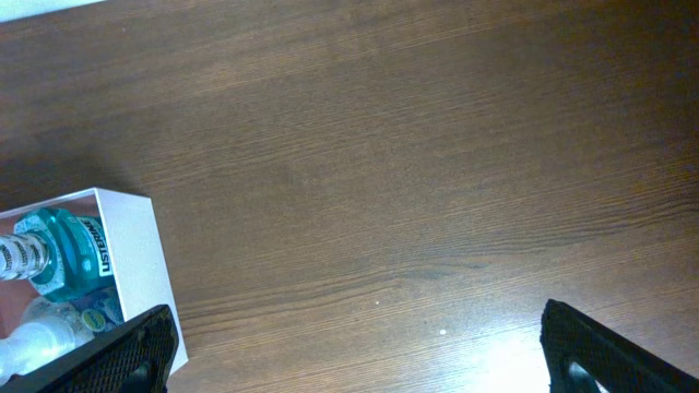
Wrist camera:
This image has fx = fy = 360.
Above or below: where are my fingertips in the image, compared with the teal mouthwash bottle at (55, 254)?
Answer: The fingertips appear below the teal mouthwash bottle at (55, 254) in the image.
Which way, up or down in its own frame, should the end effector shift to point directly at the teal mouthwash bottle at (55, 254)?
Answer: It's down in the gripper's frame.
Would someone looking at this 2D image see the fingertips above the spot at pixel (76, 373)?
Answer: Yes.
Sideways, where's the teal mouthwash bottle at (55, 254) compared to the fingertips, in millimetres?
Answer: That's 231 millimetres to the left.
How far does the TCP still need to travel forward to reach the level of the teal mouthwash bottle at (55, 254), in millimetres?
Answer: Estimated 159 millimetres.
